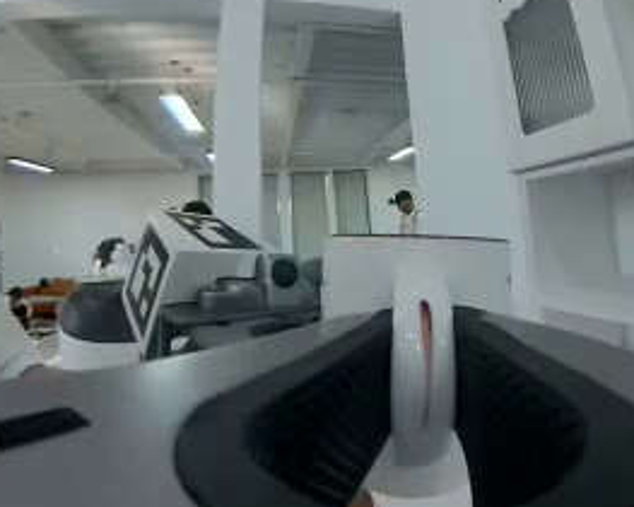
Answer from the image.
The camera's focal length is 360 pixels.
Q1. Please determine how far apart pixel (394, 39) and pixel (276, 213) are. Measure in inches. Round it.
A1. 175in

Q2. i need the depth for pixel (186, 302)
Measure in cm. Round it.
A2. 22cm

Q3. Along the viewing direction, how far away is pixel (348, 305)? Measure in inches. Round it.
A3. 5in

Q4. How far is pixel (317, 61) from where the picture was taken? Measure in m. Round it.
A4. 2.59m

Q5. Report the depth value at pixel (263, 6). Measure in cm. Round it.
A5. 164cm

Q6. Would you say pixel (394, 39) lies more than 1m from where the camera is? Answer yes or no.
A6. yes

